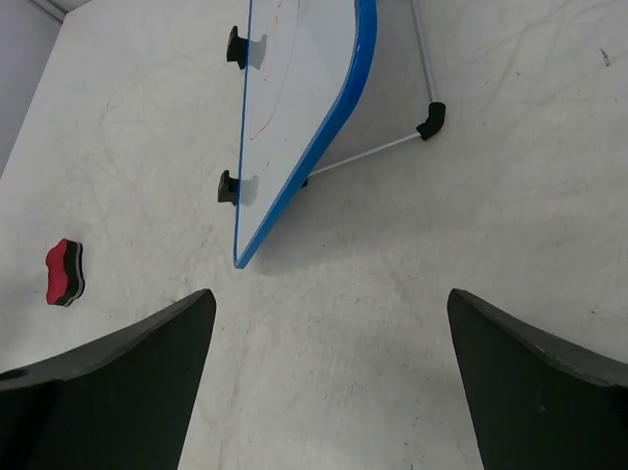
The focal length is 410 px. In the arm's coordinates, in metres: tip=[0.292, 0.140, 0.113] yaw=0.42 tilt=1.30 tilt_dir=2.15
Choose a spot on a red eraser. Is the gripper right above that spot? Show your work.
Red eraser: pixel (63, 258)
Going straight down, the gripper lands at: (421, 340)
Offset right in the picture: about -0.380 m
Offset up in the picture: about 0.116 m
Picture right, in the arm's axes = (cos(yaw), sin(yaw)) = (cos(0.42), sin(0.42)) = (0.913, 0.408)
Picture up, in the arm's axes = (-sin(yaw), cos(yaw)) = (-0.408, 0.913)
Move = offset right * picture right + offset up * picture up = -0.380 * (0.913, 0.408) + 0.116 * (-0.408, 0.913) = (-0.394, -0.049) m
Goal = tip + move = (0.292, 0.140) + (-0.394, -0.049) = (-0.102, 0.091) m
Distance to move = sqrt((-0.394)^2 + (-0.049)^2) = 0.397 m
Lined up (within 0.02 m)? 0.397 >= 0.02, so no
